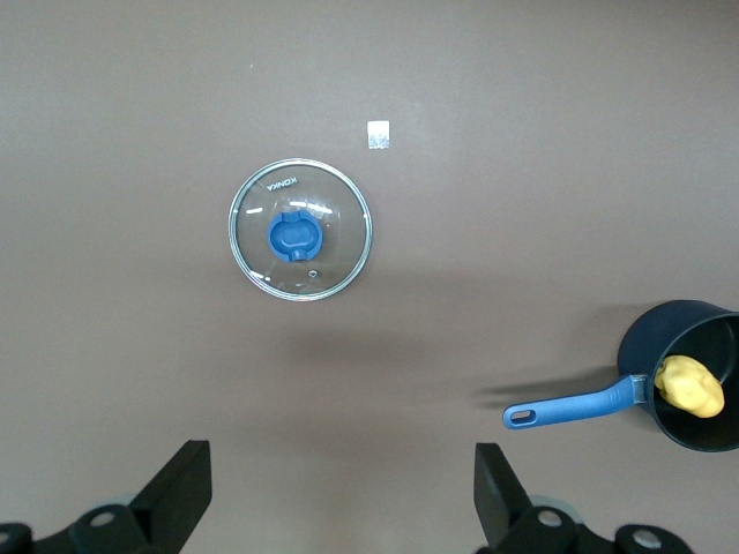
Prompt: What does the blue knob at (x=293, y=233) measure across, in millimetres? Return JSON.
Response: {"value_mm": 60}

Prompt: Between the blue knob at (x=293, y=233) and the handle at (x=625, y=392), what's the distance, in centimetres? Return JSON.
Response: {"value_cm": 41.5}

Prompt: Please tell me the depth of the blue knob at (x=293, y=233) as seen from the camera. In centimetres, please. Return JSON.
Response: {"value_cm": 49.3}

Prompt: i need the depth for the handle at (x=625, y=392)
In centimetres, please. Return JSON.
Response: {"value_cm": 50.6}

